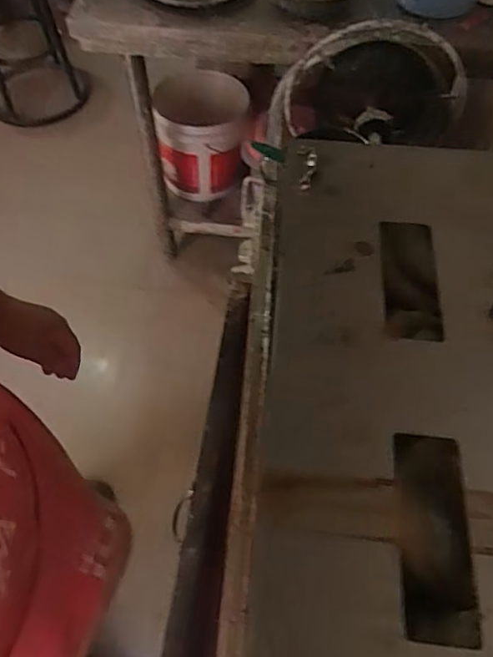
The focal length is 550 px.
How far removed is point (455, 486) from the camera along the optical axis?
0.524 m

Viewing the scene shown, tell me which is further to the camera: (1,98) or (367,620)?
(1,98)

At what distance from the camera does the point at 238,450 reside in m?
0.711

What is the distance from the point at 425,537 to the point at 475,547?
0.177ft

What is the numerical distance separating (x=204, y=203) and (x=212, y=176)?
0.078 meters

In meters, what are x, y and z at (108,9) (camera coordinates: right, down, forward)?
(-0.246, -0.565, 0.921)

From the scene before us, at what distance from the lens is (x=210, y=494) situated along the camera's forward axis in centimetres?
76.4

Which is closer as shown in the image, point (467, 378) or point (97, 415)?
point (467, 378)

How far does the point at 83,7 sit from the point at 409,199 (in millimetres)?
687

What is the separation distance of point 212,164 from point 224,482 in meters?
0.930

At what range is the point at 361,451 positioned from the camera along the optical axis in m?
0.470

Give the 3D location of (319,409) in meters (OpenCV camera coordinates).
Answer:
(0.065, 0.071, 0.489)

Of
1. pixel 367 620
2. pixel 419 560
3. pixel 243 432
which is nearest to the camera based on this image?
pixel 367 620

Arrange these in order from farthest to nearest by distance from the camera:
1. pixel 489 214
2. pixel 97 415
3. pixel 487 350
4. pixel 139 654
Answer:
pixel 97 415
pixel 139 654
pixel 489 214
pixel 487 350

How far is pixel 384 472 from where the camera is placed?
462 millimetres

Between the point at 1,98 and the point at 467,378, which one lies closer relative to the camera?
the point at 467,378

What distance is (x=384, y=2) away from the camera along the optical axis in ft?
3.143

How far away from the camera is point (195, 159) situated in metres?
1.367

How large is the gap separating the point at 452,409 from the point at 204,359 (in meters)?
1.067

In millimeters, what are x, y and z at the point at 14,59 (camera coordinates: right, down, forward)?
(-837, -968, 1885)

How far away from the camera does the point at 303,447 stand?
470mm

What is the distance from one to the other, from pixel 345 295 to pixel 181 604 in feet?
1.456

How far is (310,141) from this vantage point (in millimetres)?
679
